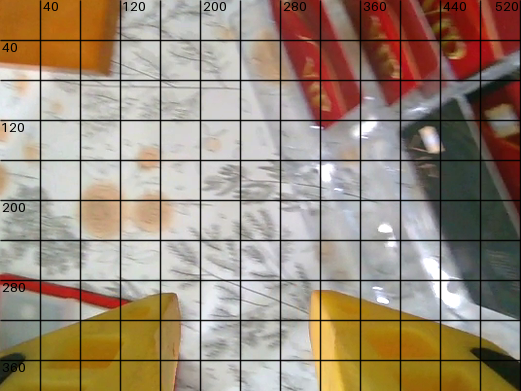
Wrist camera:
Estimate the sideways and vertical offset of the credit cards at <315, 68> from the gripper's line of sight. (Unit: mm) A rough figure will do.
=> right 38 mm, up 35 mm
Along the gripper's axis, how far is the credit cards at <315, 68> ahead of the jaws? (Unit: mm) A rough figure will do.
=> ~125 mm
